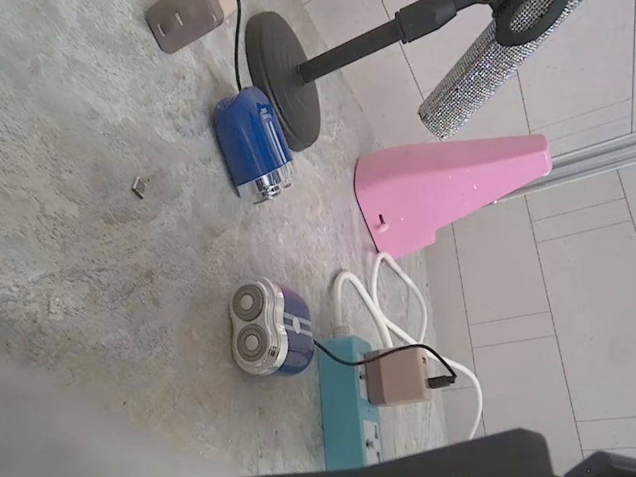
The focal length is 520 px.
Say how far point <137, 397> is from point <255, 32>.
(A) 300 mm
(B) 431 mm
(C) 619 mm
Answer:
(A) 300 mm
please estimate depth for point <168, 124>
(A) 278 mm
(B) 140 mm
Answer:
(A) 278 mm
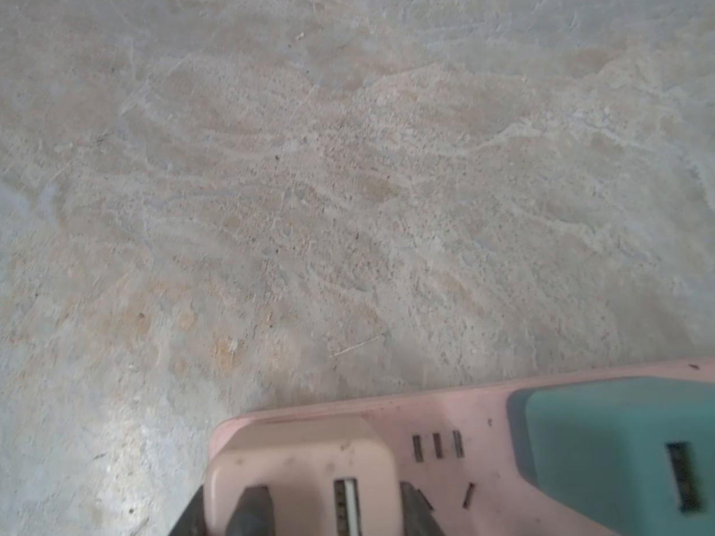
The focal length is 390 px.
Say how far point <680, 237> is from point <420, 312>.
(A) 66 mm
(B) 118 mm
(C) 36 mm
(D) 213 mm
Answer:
(B) 118 mm
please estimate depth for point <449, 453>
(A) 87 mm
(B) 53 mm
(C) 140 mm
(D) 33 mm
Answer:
(C) 140 mm
